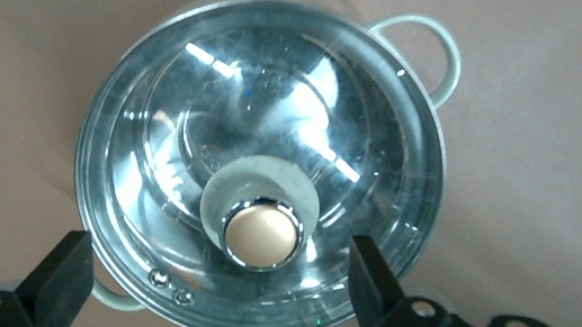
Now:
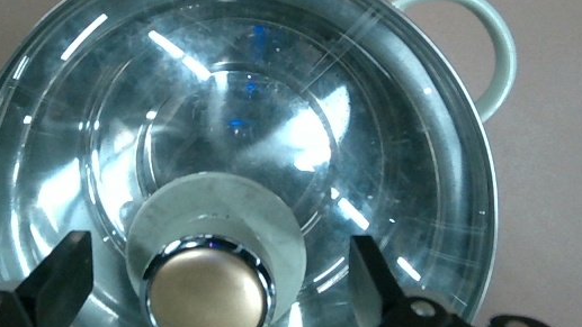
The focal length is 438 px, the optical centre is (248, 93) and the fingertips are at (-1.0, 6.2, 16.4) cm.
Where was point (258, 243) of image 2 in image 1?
[289, 199]
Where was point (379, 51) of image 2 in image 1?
[364, 61]
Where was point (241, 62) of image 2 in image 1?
[255, 64]
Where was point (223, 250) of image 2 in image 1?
[268, 205]
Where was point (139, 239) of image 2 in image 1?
[210, 201]
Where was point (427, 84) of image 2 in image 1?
[398, 85]
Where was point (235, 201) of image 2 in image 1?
[272, 173]
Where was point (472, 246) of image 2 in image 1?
[430, 187]
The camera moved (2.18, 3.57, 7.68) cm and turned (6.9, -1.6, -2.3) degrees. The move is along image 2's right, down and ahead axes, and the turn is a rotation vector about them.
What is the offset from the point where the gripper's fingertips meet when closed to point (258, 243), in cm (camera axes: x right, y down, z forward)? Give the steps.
Same point in image 1: (289, 199)
Lens distortion: small
With the camera's turn undone = (289, 199) rotated by (-6.9, 1.6, 2.3) degrees = (298, 259)
Disparity in x = 298 - 258 = 40 px
Pixels from centre = 298 - 248 = 50 px
Depth = (focal length · move right - pixels from centre · move ahead) / disparity = (438 · 2.18 - 50 · 7.68) / 40 = (954.84 - 384) / 40 = 570.84 / 40 = 14.3 cm
Right of the camera = (x - centre x) · depth / focal length = (258 - 248) · 14.3 / 438 = 0.3 cm
Down from the camera = (y - centre y) · depth / focal length = (243 - 93) · 14.3 / 438 = 4.9 cm
Offset = (right, down, depth) - fingertips = (0.3, 4.9, 14.3) - (-1.0, 6.2, 16.4) = (1.3, -1.3, -2.1) cm
Between the fingers? maybe
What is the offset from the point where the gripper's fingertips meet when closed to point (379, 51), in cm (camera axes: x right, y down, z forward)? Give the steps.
Same point in image 1: (364, 61)
Lens distortion: small
With the camera's turn undone = (364, 61) rotated by (-6.9, 1.6, 2.3) degrees = (377, 119)
Disparity in y = 119 - 51 = 68 px
Pixels from centre = 119 - 93 = 26 px
Depth = (focal length · move down - pixels from centre · move ahead) / disparity = (438 · 3.57 - 26 · 7.68) / 68 = (1563.66 - 199.68) / 68 = 1363.98 / 68 = 20.1 cm
Right of the camera = (x - centre x) · depth / focal length = (379 - 248) · 20.1 / 438 = 6.0 cm
Down from the camera = (y - centre y) · depth / focal length = (51 - 93) · 20.1 / 438 = -1.9 cm
Offset = (right, down, depth) - fingertips = (6.0, -1.9, 20.1) - (-1.0, 6.2, 16.4) = (7.0, -8.1, 3.7) cm
Between the fingers? no
